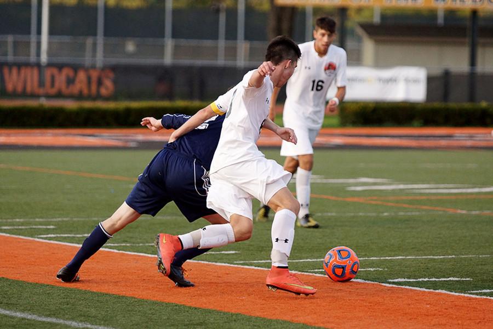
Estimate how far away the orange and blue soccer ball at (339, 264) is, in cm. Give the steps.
Edges: (323, 264), (359, 264)
Physical size ≈ 30.2 cm
Size in pixels = 359 - 323 = 36 px
Focal length ≈ 1790 px
Distance from the camera = focal length · physical size / size in pixels = 1790 · 30.2 / 36 = 1501.6 cm
